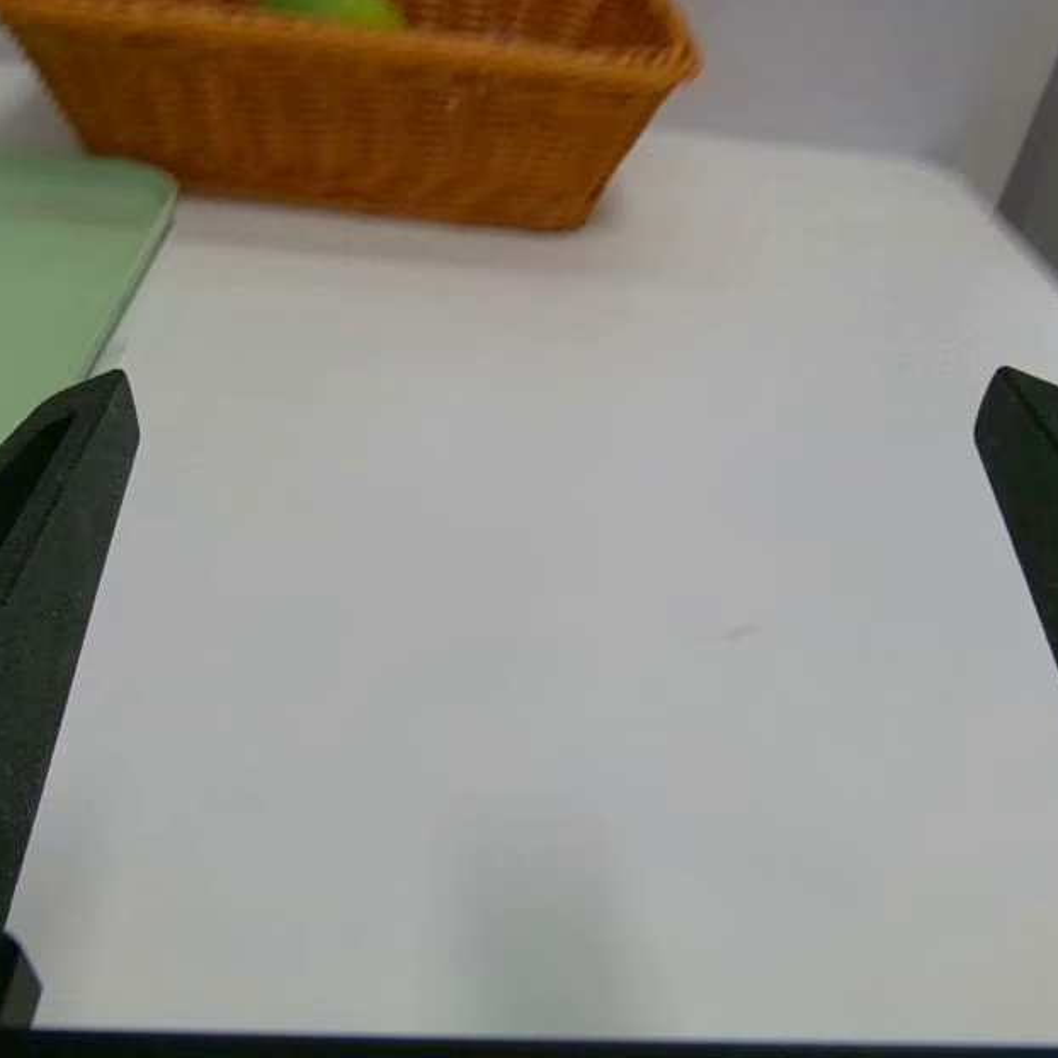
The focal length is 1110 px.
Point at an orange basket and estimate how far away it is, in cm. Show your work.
Position in the image: (468, 116)
Opposite edges: (12, 32), (658, 104)
Size in the image = √((658 - 12)² + (104 - 32)²) = 650 px
Real size ≈ 25.2 cm
Distance = focal length · real size / size in the image = 1110 · 25.2 / 650 = 43.0 cm
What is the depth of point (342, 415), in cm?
35.7
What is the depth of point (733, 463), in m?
0.358
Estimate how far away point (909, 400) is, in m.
0.405
